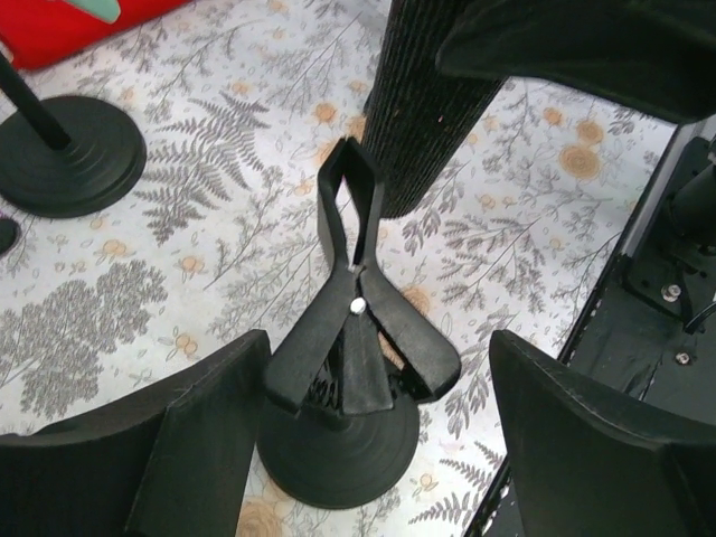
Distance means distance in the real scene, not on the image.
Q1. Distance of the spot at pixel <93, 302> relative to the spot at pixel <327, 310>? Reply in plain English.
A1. The 3D distance between the spot at pixel <327, 310> and the spot at pixel <93, 302> comes to 29.2 cm.

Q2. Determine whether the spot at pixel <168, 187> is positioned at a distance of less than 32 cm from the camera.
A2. nope

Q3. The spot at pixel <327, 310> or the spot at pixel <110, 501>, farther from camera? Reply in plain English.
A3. Of the spot at pixel <327, 310> and the spot at pixel <110, 501>, the more remote from the camera is the spot at pixel <327, 310>.

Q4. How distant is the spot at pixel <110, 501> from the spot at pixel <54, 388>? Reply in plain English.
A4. The direct distance between the spot at pixel <54, 388> and the spot at pixel <110, 501> works out to 31.7 cm.

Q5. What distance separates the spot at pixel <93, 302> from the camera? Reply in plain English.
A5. The z-distance from the camera to the spot at pixel <93, 302> is 35.5 cm.

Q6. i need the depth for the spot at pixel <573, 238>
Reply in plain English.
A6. In this image, the depth of the spot at pixel <573, 238> is roughly 40.3 cm.

